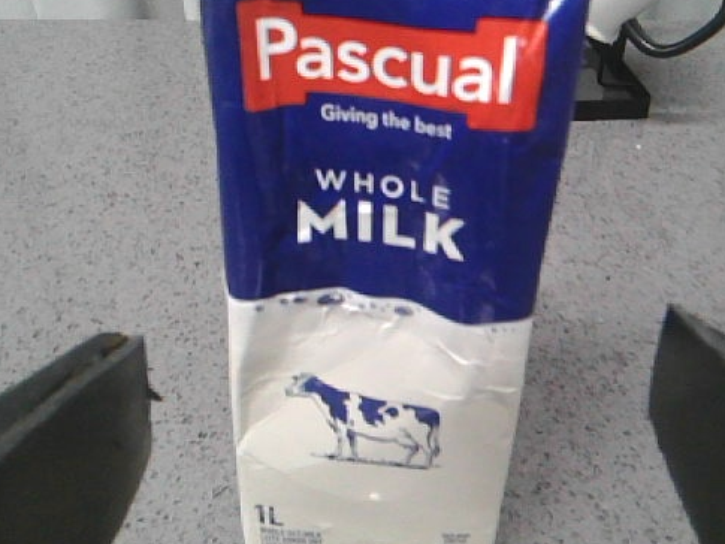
**Kindly provide the distance between the surface at [459, 177] and the surface at [141, 112].**
About 37.8 cm, straight-line.

**Estimate the distance from the camera to the surface at [700, 41].**
It's about 39.4 cm away.

**I need to know which of the surface at [467, 477] and the surface at [60, 523] is farther from the camera.**
The surface at [467, 477] is more distant.

**Range to the surface at [401, 501]?**
Close to 20.5 cm.

**What is the depth value of the surface at [35, 387]?**
The surface at [35, 387] sits about 8.0 cm away.

**Say the depth of the surface at [459, 177].**
Its depth is about 14.2 cm.

